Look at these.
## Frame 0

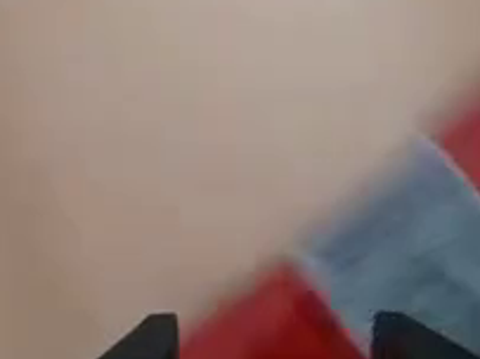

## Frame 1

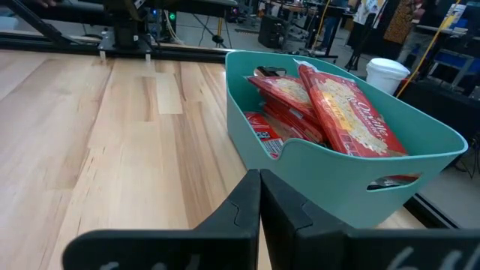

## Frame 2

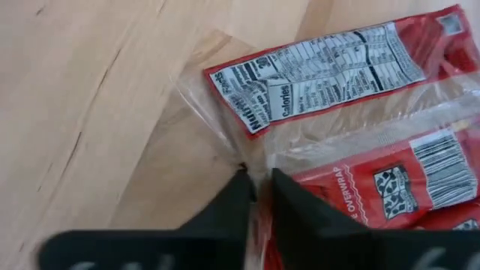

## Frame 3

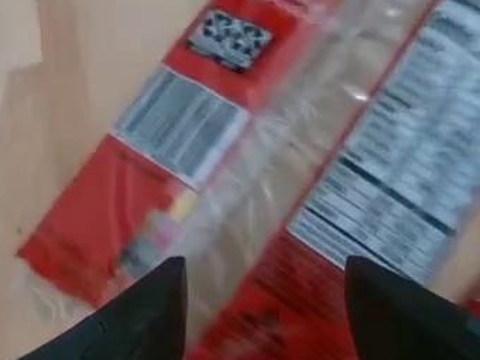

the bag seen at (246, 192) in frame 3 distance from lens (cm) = 13.7
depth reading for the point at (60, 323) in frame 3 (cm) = 13.6
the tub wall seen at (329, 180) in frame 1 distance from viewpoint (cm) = 20.1
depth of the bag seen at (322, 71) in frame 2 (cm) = 11.2
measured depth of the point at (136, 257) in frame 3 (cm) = 13.5
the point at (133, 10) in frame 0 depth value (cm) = 15.0
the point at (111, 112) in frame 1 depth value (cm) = 39.6
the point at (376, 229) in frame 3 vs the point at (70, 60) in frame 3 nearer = point at (376, 229) in frame 3
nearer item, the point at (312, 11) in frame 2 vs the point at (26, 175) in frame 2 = point at (26, 175) in frame 2
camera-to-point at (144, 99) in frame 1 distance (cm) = 44.8
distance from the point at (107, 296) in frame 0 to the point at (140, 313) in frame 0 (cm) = 0.8
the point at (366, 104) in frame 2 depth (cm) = 11.2
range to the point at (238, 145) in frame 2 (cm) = 10.0
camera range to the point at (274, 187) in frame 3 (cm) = 13.6
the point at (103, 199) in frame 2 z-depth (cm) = 9.1
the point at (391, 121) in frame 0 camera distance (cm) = 13.0
